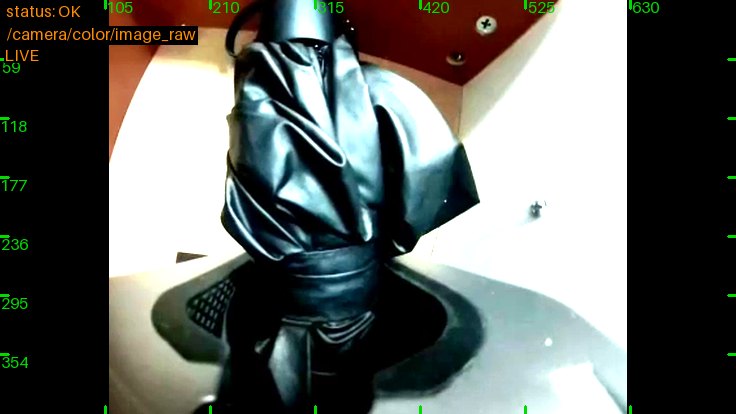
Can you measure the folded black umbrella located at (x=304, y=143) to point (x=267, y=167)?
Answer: About 0.6 inches.
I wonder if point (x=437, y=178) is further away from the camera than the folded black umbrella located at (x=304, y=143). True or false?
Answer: true
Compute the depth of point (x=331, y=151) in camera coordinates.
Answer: 2.4 inches or so.
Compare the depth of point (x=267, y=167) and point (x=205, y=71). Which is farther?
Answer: Probably point (x=205, y=71).
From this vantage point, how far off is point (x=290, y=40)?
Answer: Roughly 2.1 inches from the viewpoint.
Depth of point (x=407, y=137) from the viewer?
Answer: Looks like 2.8 inches.
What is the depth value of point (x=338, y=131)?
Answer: It's 2.5 inches away.
